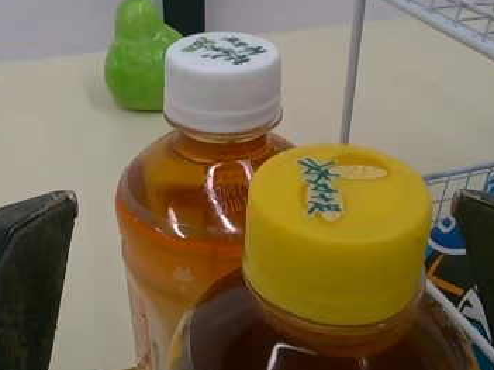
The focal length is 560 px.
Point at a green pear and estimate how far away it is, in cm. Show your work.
Location: (135, 59)
Edges: (129, 109), (153, 3)
Span in pixels = sqrt((153 - 129)^2 + (109 - 3)^2) = 109 px
Actual span: about 8.4 cm
Distance from the camera = focal length * actual span / span in pixels = 560 * 8.4 / 109 = 43.2 cm
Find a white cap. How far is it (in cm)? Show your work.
Location: (223, 76)
Edges: (165, 83), (280, 83)
Span in pixels = 280 - 165 = 115 px
Actual span: about 2.8 cm
Distance from the camera = focal length * actual span / span in pixels = 560 * 2.8 / 115 = 13.6 cm
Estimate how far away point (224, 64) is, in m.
0.131
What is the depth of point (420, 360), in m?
0.090
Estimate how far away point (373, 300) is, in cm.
7.7
